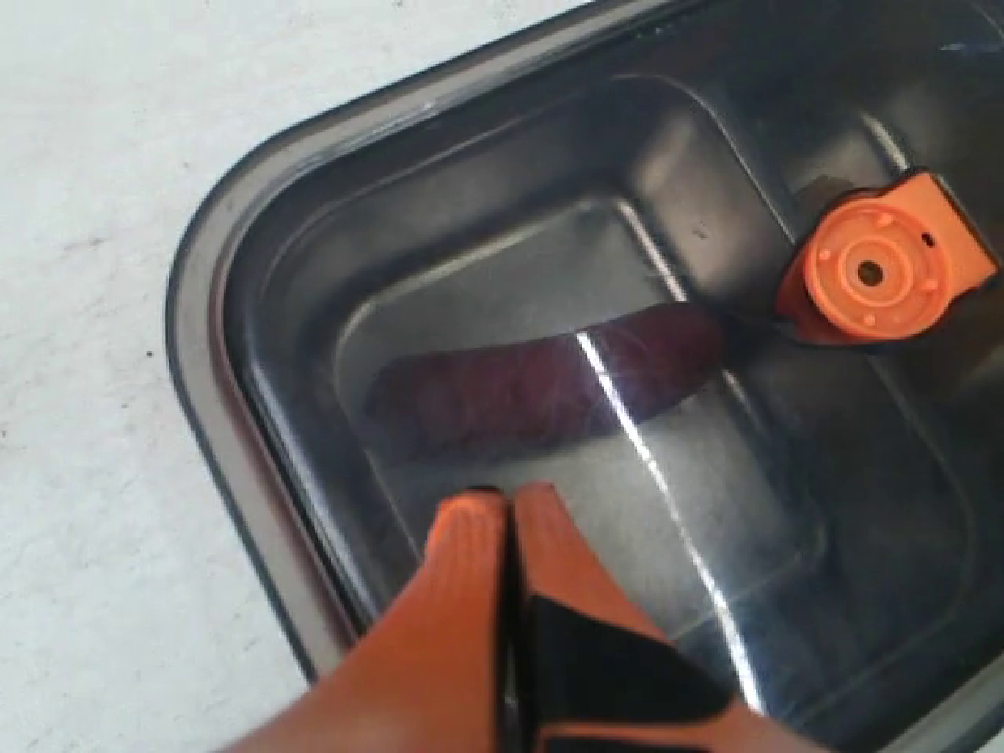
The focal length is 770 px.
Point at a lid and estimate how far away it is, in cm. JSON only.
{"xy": [314, 236], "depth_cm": 16.5}
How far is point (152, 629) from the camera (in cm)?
18.4
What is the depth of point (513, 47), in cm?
16.1
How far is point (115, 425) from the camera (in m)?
0.19
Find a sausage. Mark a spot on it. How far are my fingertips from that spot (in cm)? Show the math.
Where the fingertips would meet: pixel (511, 547), depth ≈ 12.0 cm
Sausage: pixel (534, 385), depth ≈ 18.8 cm
Forward = object depth - fingertip depth = 18.8 - 12.0 = 6.8 cm
Right of the fingertips ≈ 0.7 cm
Down from the fingertips ≈ -2.1 cm
Total distance = sqrt(forward^2 + right^2 + down^2) = sqrt(6.8^2 + 0.7^2 + (-2.1)^2) = 7.2 cm
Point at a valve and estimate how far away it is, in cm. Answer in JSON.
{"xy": [876, 275], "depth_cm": 16.0}
